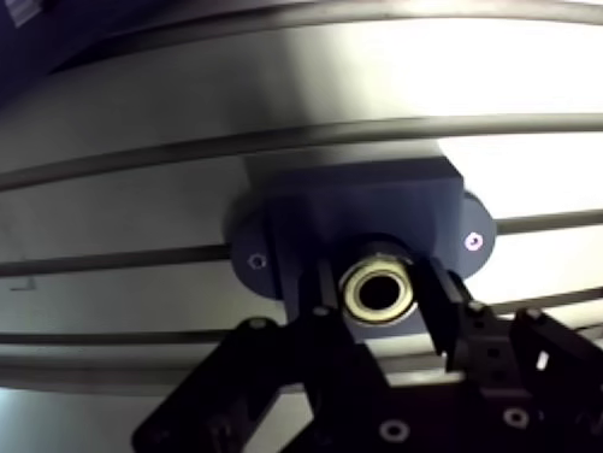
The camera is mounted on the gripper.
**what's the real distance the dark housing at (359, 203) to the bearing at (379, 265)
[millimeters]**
approx. 25 millimeters

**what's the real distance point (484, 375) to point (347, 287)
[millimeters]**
approx. 82 millimeters

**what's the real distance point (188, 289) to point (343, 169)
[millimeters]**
approx. 97 millimeters

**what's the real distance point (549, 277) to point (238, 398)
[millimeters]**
approx. 182 millimeters

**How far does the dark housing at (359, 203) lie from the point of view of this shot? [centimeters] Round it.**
approx. 17 centimeters

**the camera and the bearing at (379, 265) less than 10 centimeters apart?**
nope

